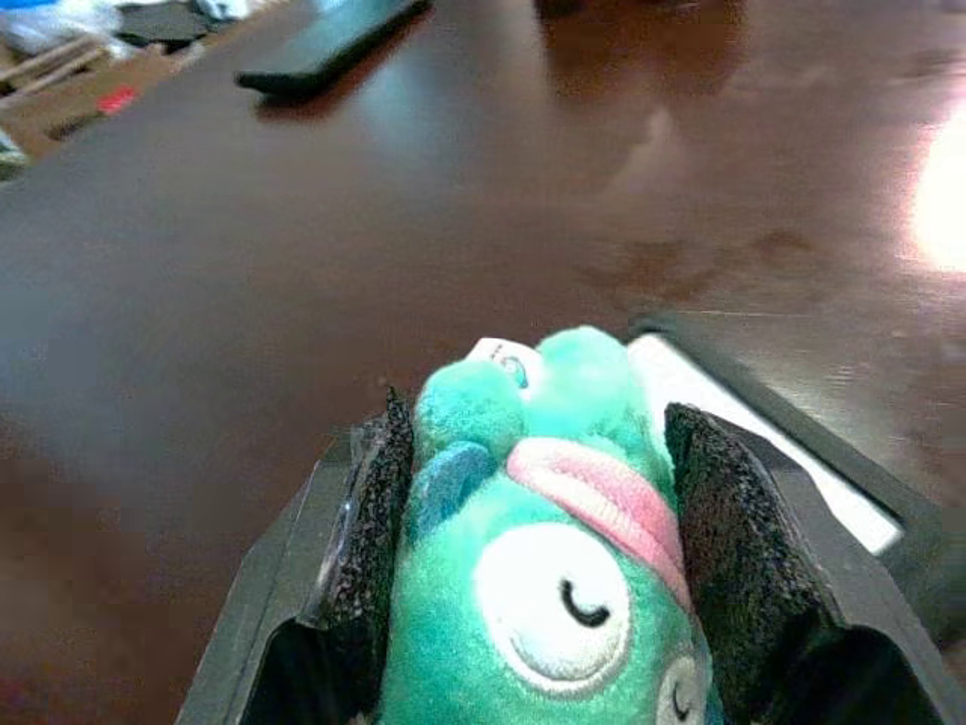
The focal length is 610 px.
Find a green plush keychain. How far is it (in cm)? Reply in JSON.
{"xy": [541, 604], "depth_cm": 8.1}
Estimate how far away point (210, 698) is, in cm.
5.9
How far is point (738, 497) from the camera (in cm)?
8.2
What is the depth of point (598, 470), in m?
0.10
